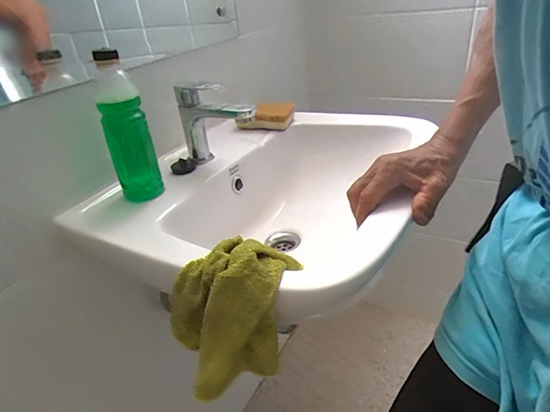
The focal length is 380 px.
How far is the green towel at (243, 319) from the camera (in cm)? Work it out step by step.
Edge pixels: (219, 242), (219, 395)
Real size ≈ 15.0 cm
Size in the image = 395 - 242 = 153 px
Distance = focal length · real size / size in the image = 380 · 15.0 / 153 = 37.3 cm
